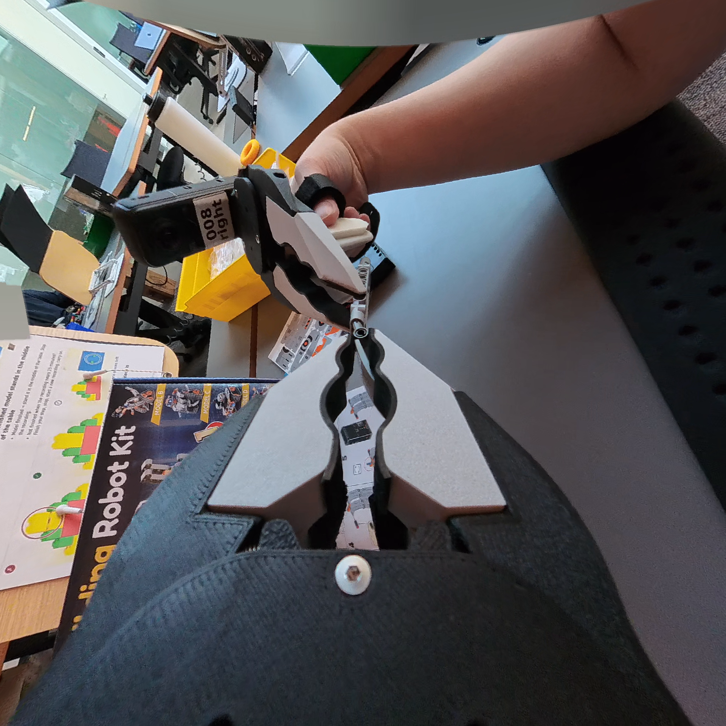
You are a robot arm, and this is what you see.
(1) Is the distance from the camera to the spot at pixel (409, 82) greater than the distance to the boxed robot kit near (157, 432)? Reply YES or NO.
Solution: YES
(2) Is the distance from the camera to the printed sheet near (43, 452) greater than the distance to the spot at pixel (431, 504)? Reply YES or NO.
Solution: YES
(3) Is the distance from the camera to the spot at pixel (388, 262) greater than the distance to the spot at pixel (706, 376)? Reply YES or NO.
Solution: YES
